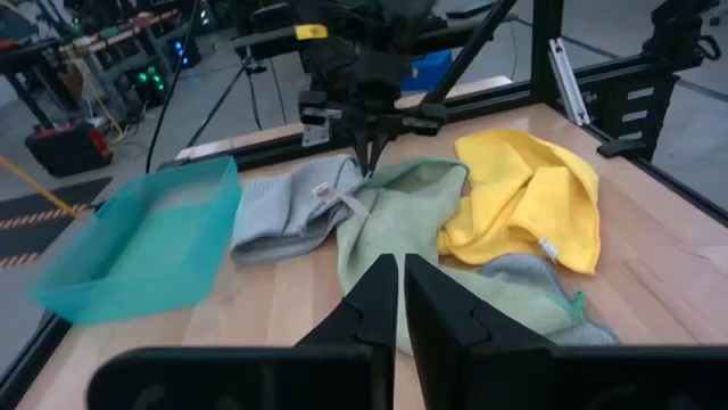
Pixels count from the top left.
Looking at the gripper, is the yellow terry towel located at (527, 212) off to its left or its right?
Should be right.
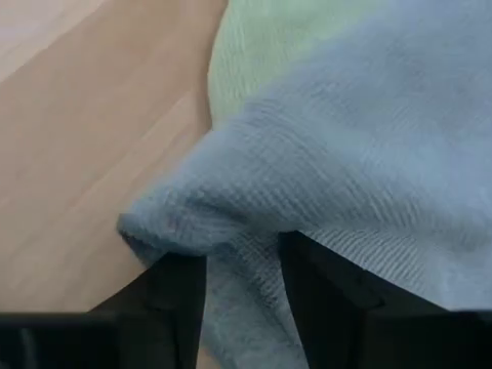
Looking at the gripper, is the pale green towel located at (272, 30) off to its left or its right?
Should be right.
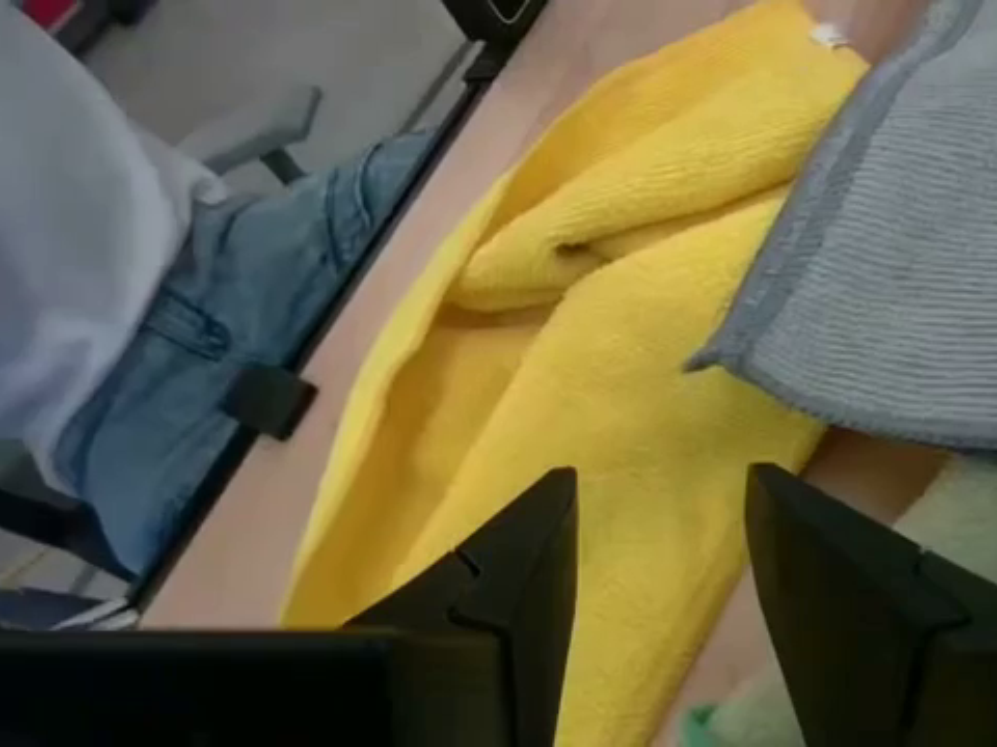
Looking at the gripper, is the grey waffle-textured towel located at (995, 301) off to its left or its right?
Should be right.
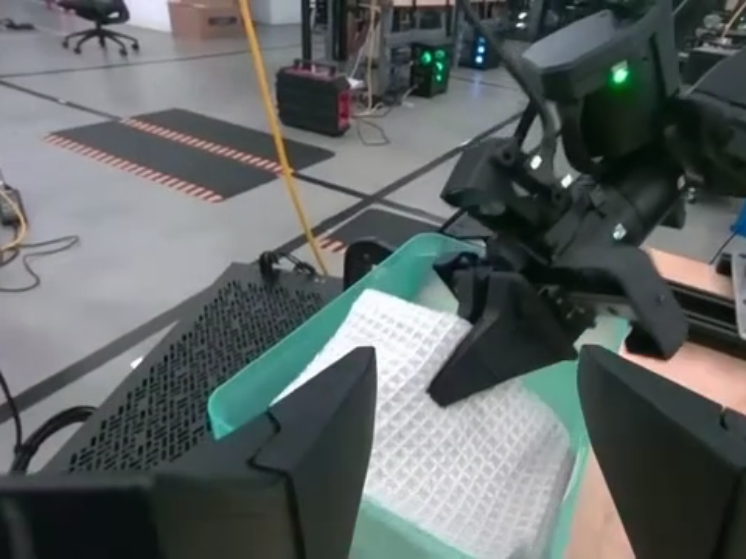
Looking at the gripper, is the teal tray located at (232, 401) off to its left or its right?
Should be left.
